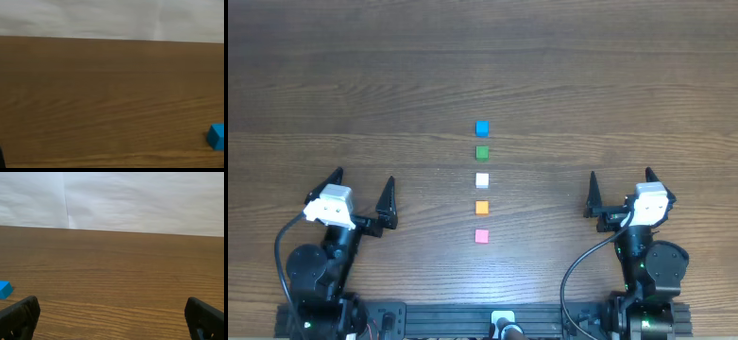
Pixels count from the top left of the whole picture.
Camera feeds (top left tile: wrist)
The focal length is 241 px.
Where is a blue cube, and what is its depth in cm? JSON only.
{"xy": [220, 136], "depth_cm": 33.8}
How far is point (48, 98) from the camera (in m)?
0.407
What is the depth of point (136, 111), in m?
0.404
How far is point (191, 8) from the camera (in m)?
0.651
